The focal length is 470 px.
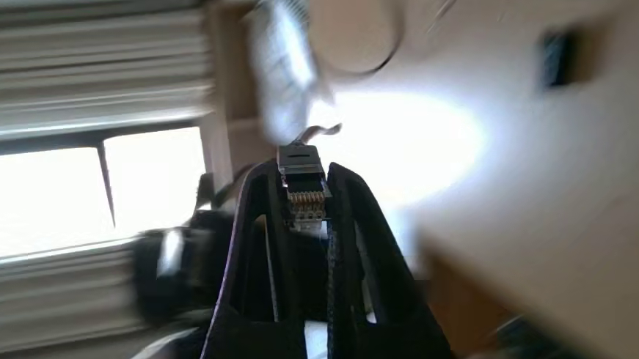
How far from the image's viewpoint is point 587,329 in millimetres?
485

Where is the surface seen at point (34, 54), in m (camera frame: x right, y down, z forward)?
(-1.447, -0.638, 2.252)

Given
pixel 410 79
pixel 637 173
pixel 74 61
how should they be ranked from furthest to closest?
pixel 74 61
pixel 410 79
pixel 637 173

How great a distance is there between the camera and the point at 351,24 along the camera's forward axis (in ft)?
2.98

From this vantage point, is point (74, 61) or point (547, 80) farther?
point (74, 61)

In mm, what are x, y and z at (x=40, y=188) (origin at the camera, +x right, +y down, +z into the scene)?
(-1651, 52, 2618)

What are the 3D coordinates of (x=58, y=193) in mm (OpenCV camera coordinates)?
(-1561, 83, 2655)

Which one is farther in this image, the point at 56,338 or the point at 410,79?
the point at 56,338

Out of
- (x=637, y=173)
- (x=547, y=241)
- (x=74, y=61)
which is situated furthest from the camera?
(x=74, y=61)

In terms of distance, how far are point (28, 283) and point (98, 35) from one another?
4.901ft

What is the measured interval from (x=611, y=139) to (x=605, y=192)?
0.157 ft

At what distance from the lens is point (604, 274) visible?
45.7 cm

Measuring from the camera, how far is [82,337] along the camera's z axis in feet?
8.93

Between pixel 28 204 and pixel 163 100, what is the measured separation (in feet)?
3.46

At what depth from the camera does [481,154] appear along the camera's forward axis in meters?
0.60

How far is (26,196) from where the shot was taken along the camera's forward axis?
260.2 cm

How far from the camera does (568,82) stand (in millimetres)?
460

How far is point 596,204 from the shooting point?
0.45 meters

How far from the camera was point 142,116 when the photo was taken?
98.75 inches

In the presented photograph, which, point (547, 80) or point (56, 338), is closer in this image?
point (547, 80)

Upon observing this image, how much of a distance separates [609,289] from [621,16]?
0.772ft

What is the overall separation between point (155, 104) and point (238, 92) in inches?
18.70

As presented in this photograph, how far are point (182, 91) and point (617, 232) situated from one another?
236.5cm
